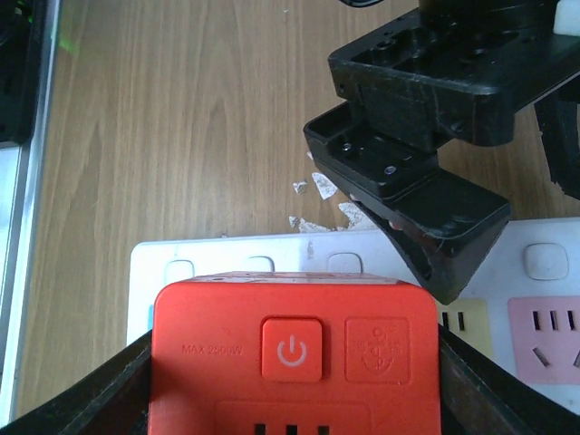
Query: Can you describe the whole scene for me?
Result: A bright red block with a power symbol and outlet slots is held close to the camera, above a white power strip with coloured socket panels. Black mechanical parts come in from the upper right and show at the lower edges. A few small pale scraps lie on the brown wood-grain surface behind the strip.
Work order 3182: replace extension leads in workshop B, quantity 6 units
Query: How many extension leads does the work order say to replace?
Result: The work order says to replace 6 units.
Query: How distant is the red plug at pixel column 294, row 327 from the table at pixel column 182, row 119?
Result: about 0.197 m
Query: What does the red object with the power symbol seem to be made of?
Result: It seems to be made of smooth, hard plastic.
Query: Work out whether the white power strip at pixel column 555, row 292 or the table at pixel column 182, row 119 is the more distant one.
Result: the table
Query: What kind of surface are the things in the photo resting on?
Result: They are resting on a brown surface with a wood-grain look.
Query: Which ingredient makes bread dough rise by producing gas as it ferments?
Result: Yeast
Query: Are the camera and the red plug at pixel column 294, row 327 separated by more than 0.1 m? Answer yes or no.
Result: no
